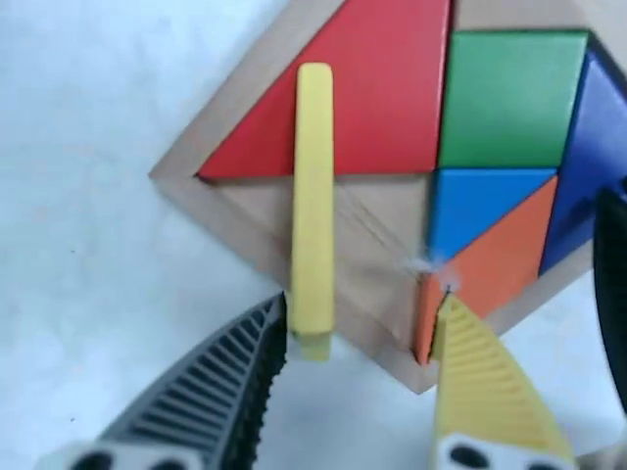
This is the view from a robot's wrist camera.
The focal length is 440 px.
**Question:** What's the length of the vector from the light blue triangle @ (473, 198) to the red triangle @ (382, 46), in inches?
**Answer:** About 2.0 inches

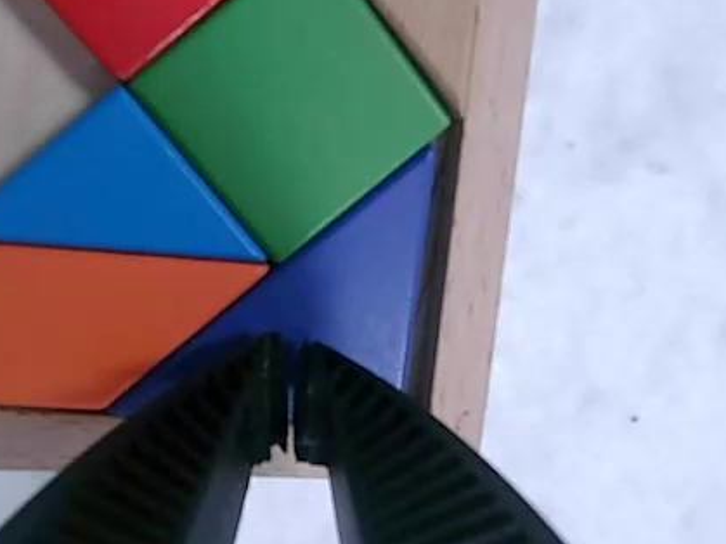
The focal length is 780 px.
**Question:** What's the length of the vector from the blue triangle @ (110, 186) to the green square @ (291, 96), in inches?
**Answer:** About 1.2 inches

